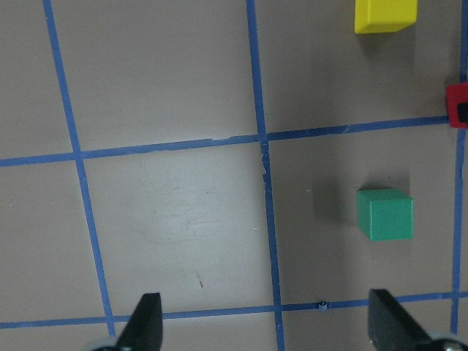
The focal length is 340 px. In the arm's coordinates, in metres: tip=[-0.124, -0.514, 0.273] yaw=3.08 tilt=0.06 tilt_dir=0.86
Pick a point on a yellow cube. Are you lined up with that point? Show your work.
Yellow cube: at (377, 16)
Where the gripper would land: (255, 186)
Offset right in the picture ≈ 0.128 m
Offset up in the picture ≈ 0.186 m
Picture right, in the arm's axes = (cos(yaw), sin(yaw)) = (cos(3.08), sin(3.08)) = (-0.998, 0.062)
Picture up, in the arm's axes = (-sin(yaw), cos(yaw)) = (-0.062, -0.998)
Move = offset right × picture right + offset up × picture up = 0.128 × (-0.998, 0.062) + 0.186 × (-0.062, -0.998) = (-0.139, -0.178) m
Target = tip + move = (-0.124, -0.514) + (-0.139, -0.178) = (-0.263, -0.692) m
Distance to move = √((-0.139)² + (-0.178)²) = 0.226 m
Lined up (within 0.02 m)? 0.226 ≥ 0.02, so no
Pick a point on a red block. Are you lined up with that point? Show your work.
Red block: at (457, 91)
Where the gripper would land: (255, 186)
Offset right in the picture ≈ 0.227 m
Offset up in the picture ≈ 0.110 m
Picture right, in the arm's axes = (cos(yaw), sin(yaw)) = (cos(3.08), sin(3.08)) = (-0.998, 0.062)
Picture up, in the arm's axes = (-sin(yaw), cos(yaw)) = (-0.062, -0.998)
Move = offset right × picture right + offset up × picture up = 0.227 × (-0.998, 0.062) + 0.110 × (-0.062, -0.998) = (-0.233, -0.096) m
Target = tip + move = (-0.124, -0.514) + (-0.233, -0.096) = (-0.357, -0.610) m
Distance to move = √((-0.233)² + (-0.096)²) = 0.252 m
Lined up (within 0.02 m)? 0.252 ≥ 0.02, so no
